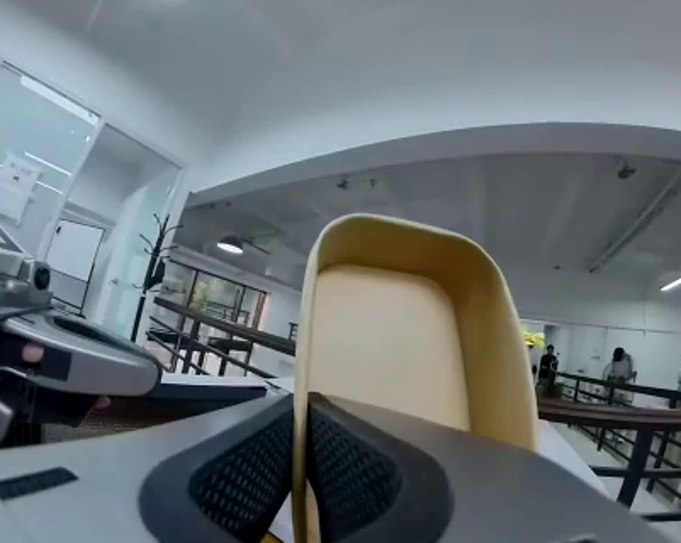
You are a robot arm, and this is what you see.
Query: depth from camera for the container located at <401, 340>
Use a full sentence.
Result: The container located at <401, 340> appears at a camera distance of 157 millimeters.
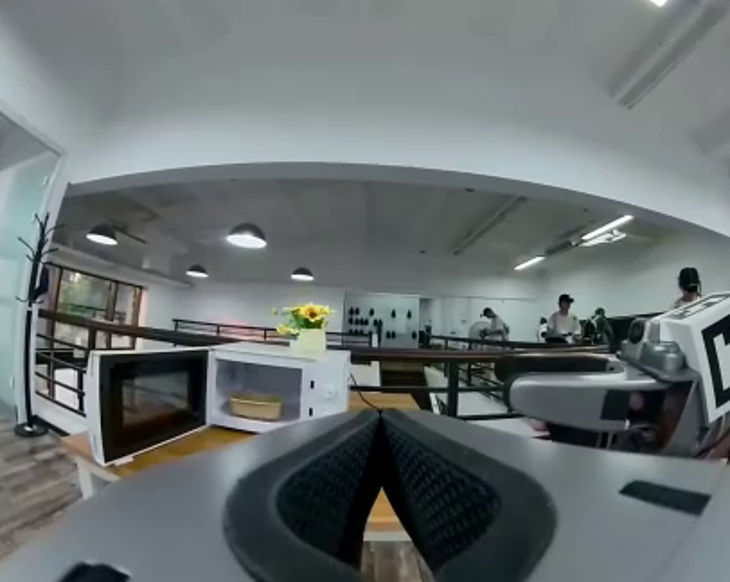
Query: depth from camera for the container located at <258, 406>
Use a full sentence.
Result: The container located at <258, 406> appears at a camera distance of 751 millimeters.
